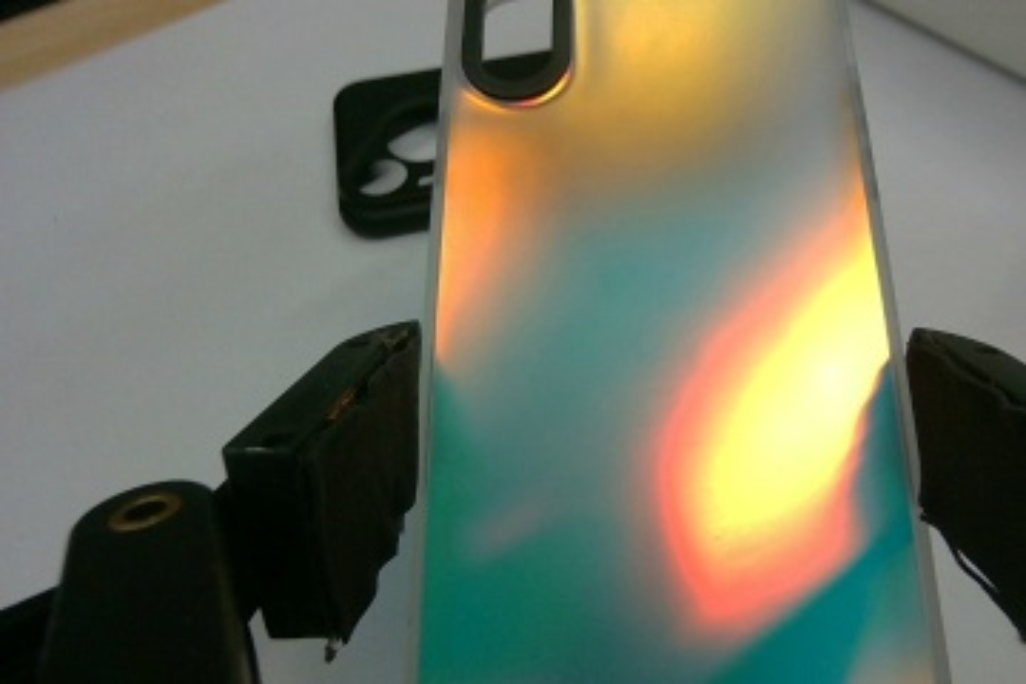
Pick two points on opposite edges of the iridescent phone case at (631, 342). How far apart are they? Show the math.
True size ~ 6.3 cm
Endpoints: (434, 342), (896, 342)
Size in the image = 896 - 434 = 462 px
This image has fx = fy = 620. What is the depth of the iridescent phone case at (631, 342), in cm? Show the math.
Depth = focal length * true size / size in the image = 620 * 6.3 / 462 = 8.5 cm
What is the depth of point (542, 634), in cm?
7.5
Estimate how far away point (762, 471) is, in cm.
8.0
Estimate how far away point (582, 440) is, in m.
0.081
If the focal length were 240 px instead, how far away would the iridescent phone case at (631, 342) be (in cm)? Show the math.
Depth = focal length * true size / size in the image = 240 * 6.3 / 462 = 3.3 cm
